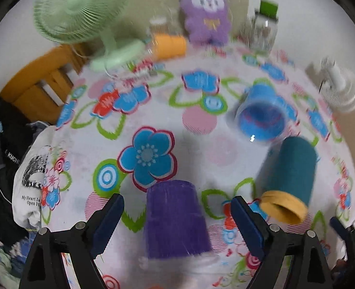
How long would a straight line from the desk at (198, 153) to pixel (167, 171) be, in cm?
approximately 4.8 cm
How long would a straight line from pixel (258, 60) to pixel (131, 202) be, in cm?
approximately 44.3 cm
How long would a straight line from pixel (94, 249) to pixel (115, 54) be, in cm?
approximately 41.7 cm
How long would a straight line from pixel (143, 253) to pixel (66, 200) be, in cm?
approximately 14.6 cm
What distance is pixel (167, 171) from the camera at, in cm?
approximately 18.9 cm
